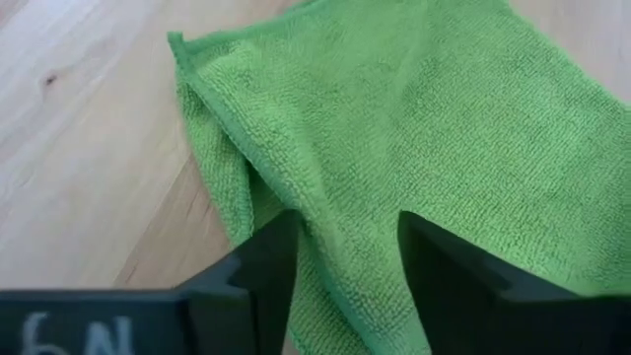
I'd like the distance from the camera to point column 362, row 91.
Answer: Around 0.146 m.
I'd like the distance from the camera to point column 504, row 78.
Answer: Around 0.164 m.
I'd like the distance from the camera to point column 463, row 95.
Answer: Around 0.157 m.
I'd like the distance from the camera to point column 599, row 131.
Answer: Around 0.161 m.
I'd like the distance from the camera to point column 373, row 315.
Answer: Around 0.113 m.
